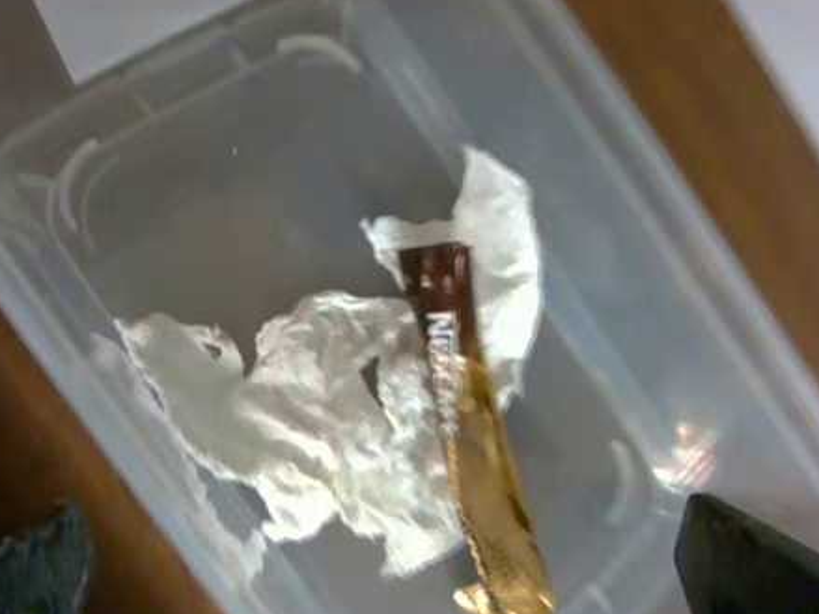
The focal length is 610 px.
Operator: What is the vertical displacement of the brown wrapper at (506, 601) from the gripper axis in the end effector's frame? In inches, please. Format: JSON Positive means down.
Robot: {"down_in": 5.6}
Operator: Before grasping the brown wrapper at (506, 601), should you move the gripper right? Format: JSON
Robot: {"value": true}
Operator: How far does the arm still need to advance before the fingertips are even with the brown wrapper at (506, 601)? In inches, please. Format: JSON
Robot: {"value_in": 4.0}
